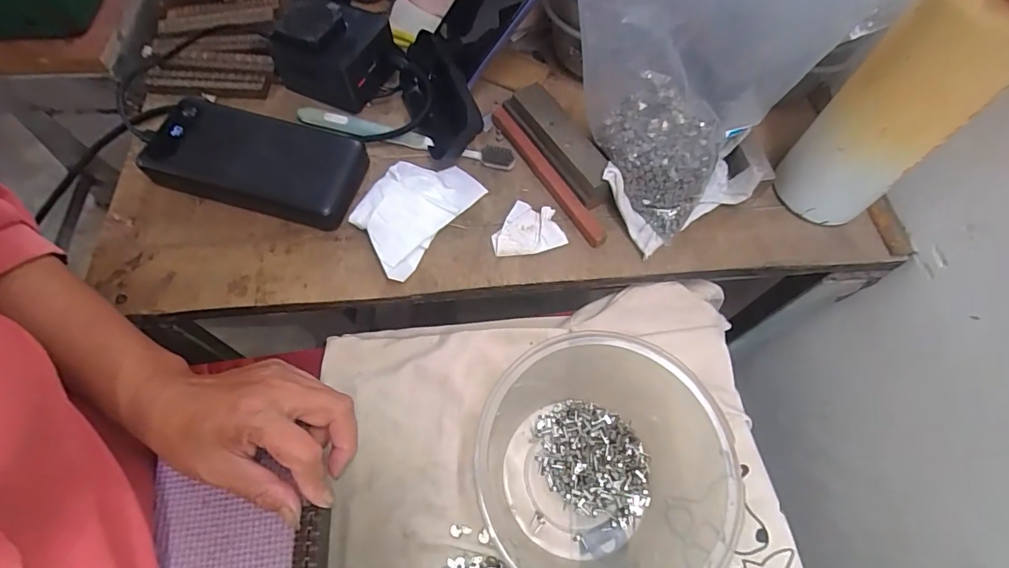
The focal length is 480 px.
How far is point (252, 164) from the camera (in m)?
0.351
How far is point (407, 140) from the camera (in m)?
0.384
